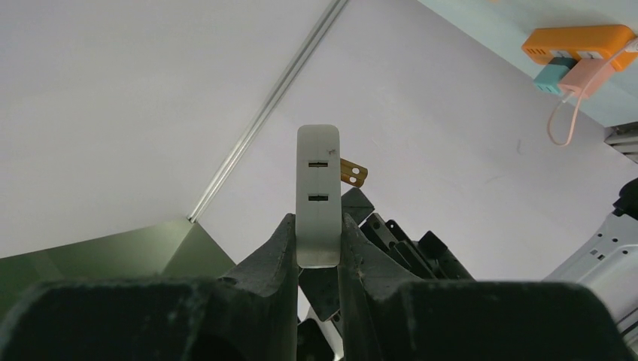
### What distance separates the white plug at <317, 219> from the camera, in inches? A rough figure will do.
Roughly 5 inches.

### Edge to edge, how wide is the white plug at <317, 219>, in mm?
Roughly 16 millimetres.

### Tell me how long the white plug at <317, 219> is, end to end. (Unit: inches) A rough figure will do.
Roughly 2 inches.

